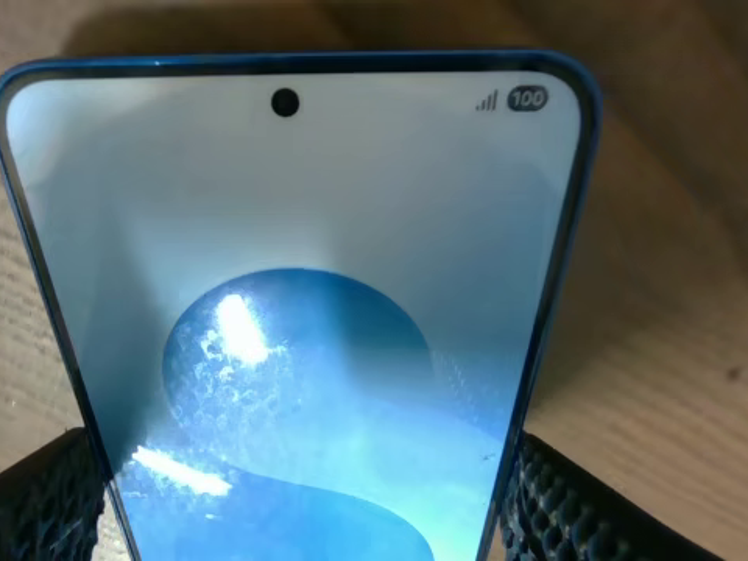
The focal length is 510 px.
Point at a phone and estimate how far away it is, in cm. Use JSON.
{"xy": [295, 212], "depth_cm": 6.8}
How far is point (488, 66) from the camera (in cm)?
6.0
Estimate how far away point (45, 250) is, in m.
0.072
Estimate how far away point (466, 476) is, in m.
0.088
